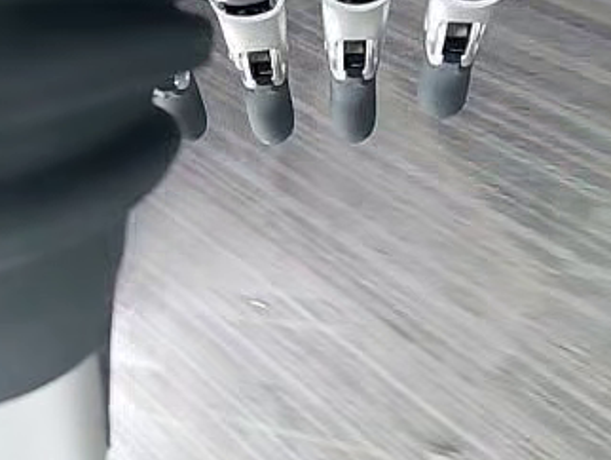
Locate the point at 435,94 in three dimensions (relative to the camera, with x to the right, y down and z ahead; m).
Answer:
(0.044, -0.046, 0.200)

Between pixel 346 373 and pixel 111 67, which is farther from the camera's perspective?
pixel 346 373

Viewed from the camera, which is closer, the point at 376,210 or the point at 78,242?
the point at 78,242

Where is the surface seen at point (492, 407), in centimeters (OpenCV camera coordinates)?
(25.6, 24.2, 83.3)

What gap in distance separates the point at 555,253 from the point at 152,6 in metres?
0.734

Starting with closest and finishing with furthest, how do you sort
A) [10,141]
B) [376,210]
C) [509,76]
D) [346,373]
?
[10,141] → [509,76] → [376,210] → [346,373]

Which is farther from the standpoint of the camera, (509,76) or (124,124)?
(509,76)

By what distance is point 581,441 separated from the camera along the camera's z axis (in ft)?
2.526

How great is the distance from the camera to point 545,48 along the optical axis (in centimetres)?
65.4

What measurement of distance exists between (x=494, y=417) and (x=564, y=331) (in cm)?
17.2

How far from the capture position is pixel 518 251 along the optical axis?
0.745m

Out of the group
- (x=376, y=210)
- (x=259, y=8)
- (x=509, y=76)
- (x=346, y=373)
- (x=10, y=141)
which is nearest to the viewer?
(x=10, y=141)

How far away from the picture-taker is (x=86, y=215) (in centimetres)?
6.0

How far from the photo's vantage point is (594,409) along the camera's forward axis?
0.749 m

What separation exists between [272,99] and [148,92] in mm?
125

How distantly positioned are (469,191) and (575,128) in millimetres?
149

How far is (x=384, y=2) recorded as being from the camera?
0.534 ft

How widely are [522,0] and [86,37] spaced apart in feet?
2.272

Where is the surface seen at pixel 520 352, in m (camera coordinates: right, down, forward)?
(0.280, 0.158, 0.784)

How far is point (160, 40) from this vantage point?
0.199 feet

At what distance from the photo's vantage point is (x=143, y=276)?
1.247 meters

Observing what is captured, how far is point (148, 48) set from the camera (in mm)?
60

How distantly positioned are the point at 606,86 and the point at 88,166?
68.2cm
